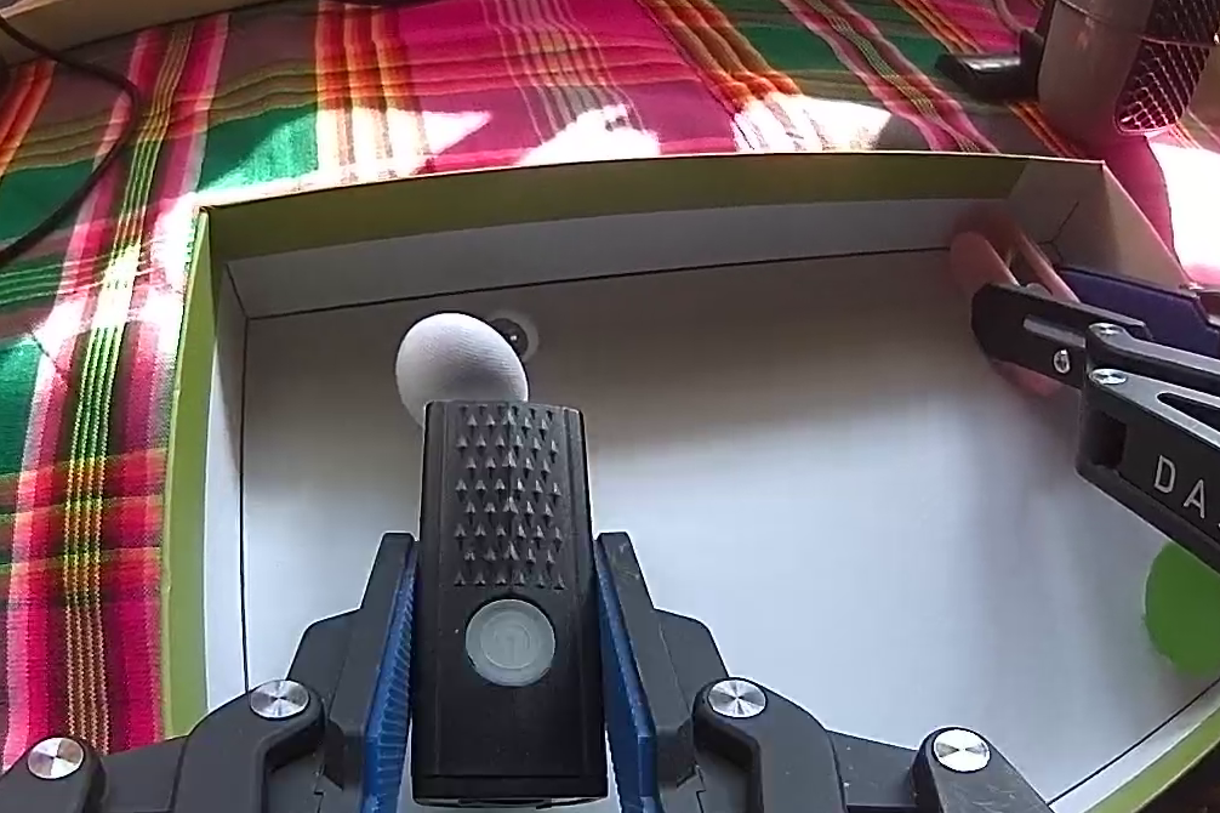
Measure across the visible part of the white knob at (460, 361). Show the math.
Physical size ≈ 2.2 cm
Endpoints: (395, 375), (512, 350)
Size in pixels = sqrt((512 - 395)^2 + (375 - 350)^2) = 120 px
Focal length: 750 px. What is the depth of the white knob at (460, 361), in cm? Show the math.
Depth = focal length * physical size / size in pixels = 750 * 2.2 / 120 = 13.8 cm
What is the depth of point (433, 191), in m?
0.142
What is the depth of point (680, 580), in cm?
13.1
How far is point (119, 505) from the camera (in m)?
0.136
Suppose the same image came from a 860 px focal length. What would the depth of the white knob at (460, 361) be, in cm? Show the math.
Depth = focal length * physical size / size in pixels = 860 * 2.2 / 120 = 15.8 cm
